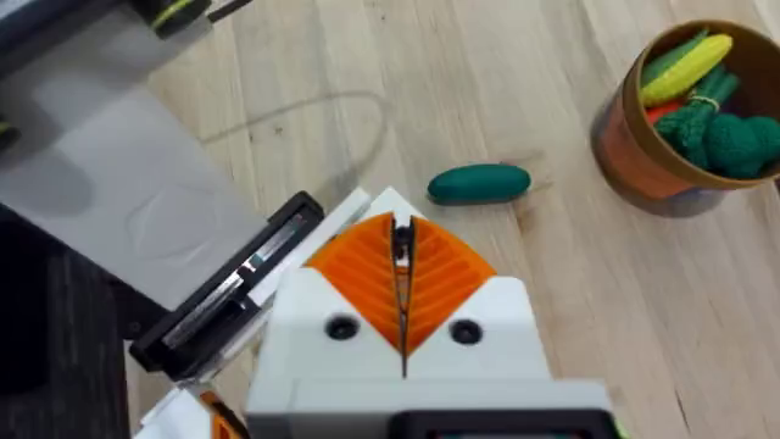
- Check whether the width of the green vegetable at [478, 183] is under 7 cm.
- Yes
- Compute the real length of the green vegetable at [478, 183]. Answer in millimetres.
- Roughly 92 mm at its longest.
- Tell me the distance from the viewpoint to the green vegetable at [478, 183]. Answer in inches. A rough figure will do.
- It's roughly 16 in from the lens.
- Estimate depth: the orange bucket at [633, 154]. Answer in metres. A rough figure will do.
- I'd say 0.37 m.
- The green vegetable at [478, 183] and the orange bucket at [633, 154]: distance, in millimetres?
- About 128 mm apart.
